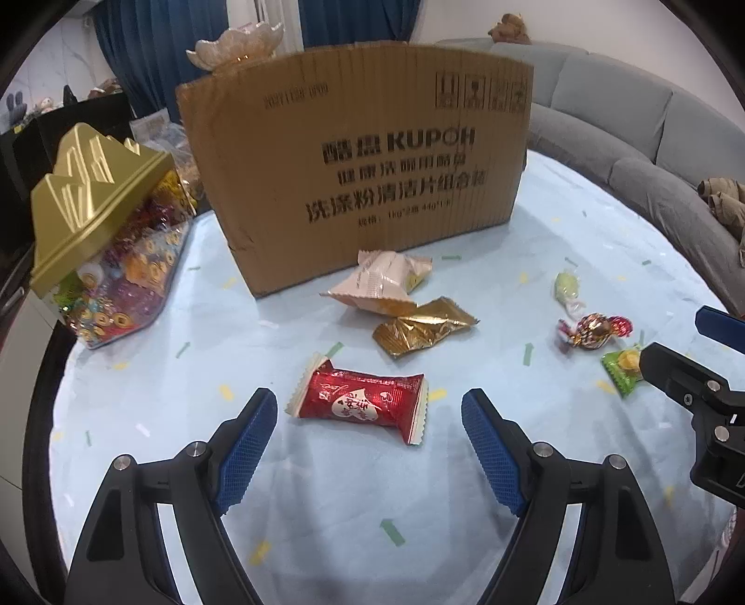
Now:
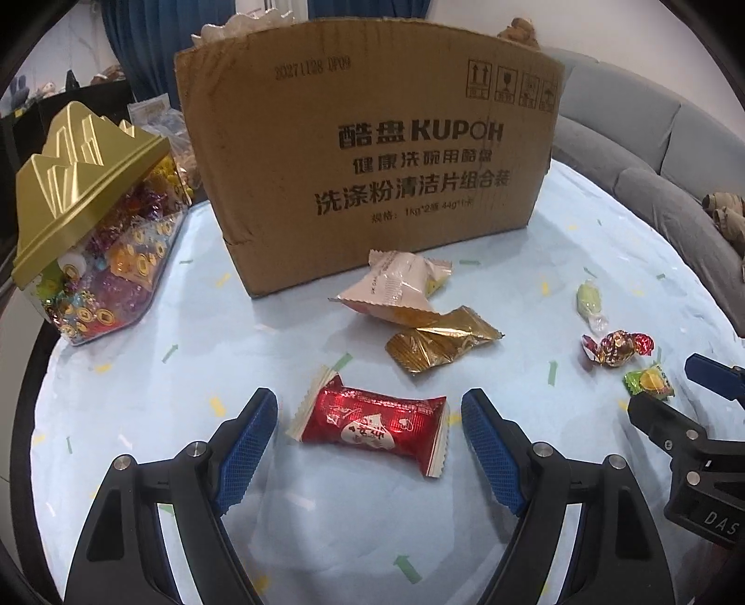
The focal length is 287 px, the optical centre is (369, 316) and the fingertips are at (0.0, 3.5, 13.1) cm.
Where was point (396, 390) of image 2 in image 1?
[379, 369]
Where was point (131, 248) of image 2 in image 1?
[144, 257]
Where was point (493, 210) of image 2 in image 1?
[472, 208]
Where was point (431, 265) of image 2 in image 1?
[412, 262]
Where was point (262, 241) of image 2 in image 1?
[262, 247]
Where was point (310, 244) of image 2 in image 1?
[304, 248]
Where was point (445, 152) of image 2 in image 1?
[420, 159]
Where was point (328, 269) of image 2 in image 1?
[322, 269]
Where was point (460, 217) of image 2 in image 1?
[441, 217]
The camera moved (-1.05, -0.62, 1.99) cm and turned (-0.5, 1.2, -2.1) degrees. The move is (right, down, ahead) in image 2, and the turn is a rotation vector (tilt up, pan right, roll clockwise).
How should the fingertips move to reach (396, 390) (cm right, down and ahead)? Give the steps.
Match in image 1: (379, 369)
Lens distortion: small
Without the rotation = (379, 369) rotated by (0.5, -1.2, 2.1) degrees = (371, 367)
Parallax in x = 371 - 396 = -25 px
Pixels from centre = 371 - 369 = 2 px
Depth = (focal length · move right - pixels from centre · move ahead) / parallax = (287 · (-1.05) - 2 · 1.99) / (-25) = (-301.35 - 3.98) / (-25) = -305.33 / (-25) = 12.2 cm
Right of the camera = (x - centre x) · depth / focal length = (396 - 369) · 12.2 / 287 = 1.1 cm
Down from the camera = (y - centre y) · depth / focal length = (390 - 316) · 12.2 / 287 = 3.1 cm
Offset = (right, down, depth) - fingertips = (1.1, 3.1, 12.2) - (0.0, 3.5, 13.1) = (1.1, -0.4, -0.9) cm
Between the fingers? yes
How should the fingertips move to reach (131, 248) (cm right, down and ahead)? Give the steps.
Match in image 1: (144, 257)
Lens distortion: too large to triangulate
Estimated depth ≈ 15.8 cm
Right of the camera ≈ -18.1 cm
Down from the camera ≈ -5.1 cm
Offset = (right, down, depth) - fingertips = (-18.1, -5.1, 15.8) - (0.0, 3.5, 13.1) = (-18.1, -8.6, 2.7) cm
Between the fingers? no
